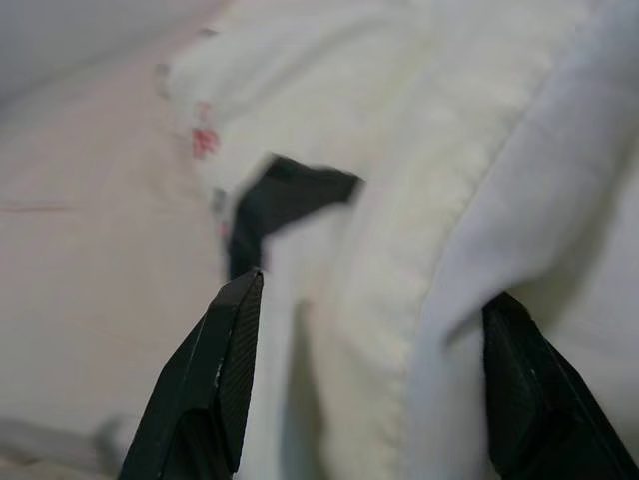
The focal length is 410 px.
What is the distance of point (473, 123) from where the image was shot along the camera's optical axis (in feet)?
0.300

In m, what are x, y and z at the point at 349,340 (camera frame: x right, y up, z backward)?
(0.007, -0.023, -0.089)

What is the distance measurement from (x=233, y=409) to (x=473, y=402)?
4.6 centimetres

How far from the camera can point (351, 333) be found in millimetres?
88

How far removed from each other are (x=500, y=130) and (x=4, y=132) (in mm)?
1123

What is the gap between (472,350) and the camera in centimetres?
7.9

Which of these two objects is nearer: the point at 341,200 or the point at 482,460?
the point at 482,460

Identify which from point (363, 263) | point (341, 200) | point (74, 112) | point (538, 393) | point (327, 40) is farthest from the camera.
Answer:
point (74, 112)

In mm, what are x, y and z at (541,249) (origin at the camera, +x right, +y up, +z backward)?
(47, -3, -85)

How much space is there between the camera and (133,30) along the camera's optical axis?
912 mm

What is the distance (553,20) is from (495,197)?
0.054 meters

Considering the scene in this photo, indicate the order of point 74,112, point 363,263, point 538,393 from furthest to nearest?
1. point 74,112
2. point 363,263
3. point 538,393

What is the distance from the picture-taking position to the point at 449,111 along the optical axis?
0.100m

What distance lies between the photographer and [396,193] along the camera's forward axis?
9.7 centimetres

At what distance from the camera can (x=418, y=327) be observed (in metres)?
0.077

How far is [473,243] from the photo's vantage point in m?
0.080

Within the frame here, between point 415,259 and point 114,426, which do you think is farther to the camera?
point 114,426

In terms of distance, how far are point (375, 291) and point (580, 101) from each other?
0.064 metres

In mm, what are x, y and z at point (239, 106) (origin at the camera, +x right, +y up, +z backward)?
(-57, 90, -283)

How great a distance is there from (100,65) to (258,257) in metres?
0.931

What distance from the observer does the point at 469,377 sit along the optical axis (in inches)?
3.08

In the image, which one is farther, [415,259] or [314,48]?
[314,48]

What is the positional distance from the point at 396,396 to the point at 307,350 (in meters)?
0.037
